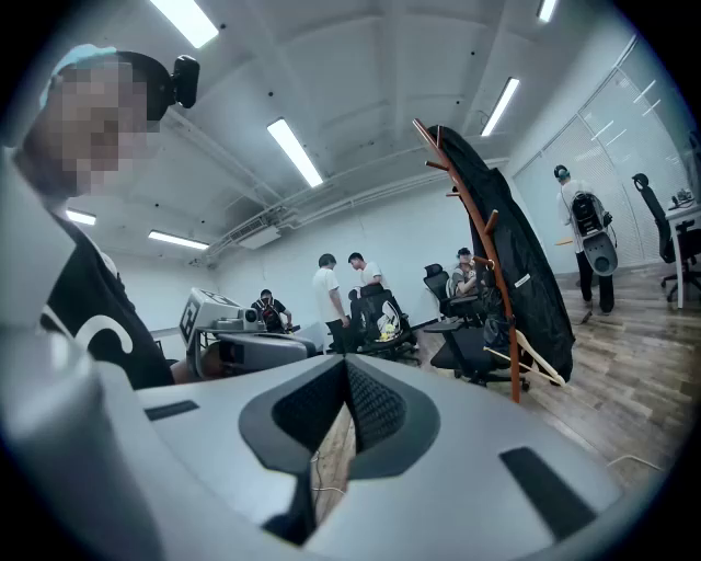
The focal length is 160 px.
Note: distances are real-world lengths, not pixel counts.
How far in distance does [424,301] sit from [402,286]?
54.2cm

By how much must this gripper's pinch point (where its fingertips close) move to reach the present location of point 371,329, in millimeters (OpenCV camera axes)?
(277, 606, 1943)

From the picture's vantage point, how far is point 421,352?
2.104 metres

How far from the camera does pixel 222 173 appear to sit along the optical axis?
1989 mm

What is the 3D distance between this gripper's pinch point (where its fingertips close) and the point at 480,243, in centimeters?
73.5

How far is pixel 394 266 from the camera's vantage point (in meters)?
3.306

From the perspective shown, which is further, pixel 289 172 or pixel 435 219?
pixel 435 219

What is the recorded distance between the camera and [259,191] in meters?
2.747

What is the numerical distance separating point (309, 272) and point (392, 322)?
235.0 cm

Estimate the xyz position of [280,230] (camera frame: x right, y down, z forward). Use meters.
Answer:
(-1.613, -1.089, 3.588)

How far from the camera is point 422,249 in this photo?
3205 millimetres

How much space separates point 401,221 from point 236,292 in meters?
4.592

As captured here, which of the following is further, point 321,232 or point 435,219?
point 321,232

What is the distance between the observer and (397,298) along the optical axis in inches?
128.21

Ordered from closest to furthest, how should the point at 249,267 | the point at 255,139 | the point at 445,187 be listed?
the point at 255,139
the point at 445,187
the point at 249,267

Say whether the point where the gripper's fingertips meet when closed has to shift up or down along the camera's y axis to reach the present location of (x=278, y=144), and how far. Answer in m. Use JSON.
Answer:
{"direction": "up", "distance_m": 1.517}

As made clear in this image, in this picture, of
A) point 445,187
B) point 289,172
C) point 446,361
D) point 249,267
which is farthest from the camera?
point 249,267

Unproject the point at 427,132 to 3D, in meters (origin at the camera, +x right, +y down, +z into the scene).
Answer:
(0.333, -0.630, 0.540)

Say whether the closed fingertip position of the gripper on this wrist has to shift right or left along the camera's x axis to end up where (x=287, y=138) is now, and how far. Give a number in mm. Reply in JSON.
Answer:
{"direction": "left", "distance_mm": 676}

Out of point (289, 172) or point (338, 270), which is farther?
point (338, 270)

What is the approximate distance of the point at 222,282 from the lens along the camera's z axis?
4172 mm

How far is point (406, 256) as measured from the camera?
3265mm

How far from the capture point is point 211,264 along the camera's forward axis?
4.127 meters

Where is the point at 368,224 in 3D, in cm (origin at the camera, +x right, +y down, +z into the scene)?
(38.3, -115.3, 344.8)

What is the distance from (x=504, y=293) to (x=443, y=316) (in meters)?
2.986

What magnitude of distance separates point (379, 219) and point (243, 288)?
3.862 meters

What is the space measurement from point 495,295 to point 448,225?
10.766ft
